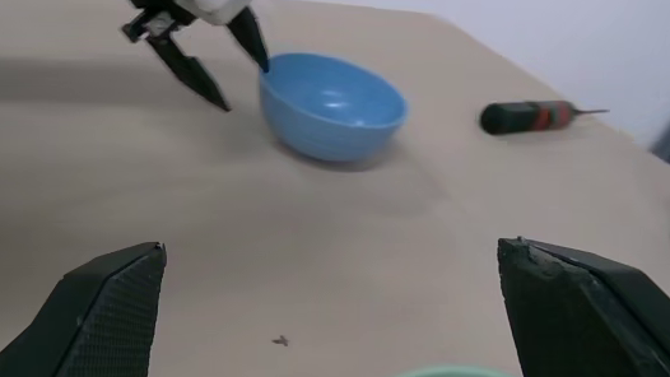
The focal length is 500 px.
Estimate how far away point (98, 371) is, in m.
0.068
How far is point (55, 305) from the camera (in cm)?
7.1
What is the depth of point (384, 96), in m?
0.454
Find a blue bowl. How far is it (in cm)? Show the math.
Position in the image: (325, 129)
Edges: (259, 86), (395, 131)
Apparent size = √((395 - 259)² + (131 - 86)²) = 143 px
Physical size ≈ 11.1 cm
Distance from the camera = focal length × physical size / apparent size = 500 × 11.1 / 143 = 38.8 cm
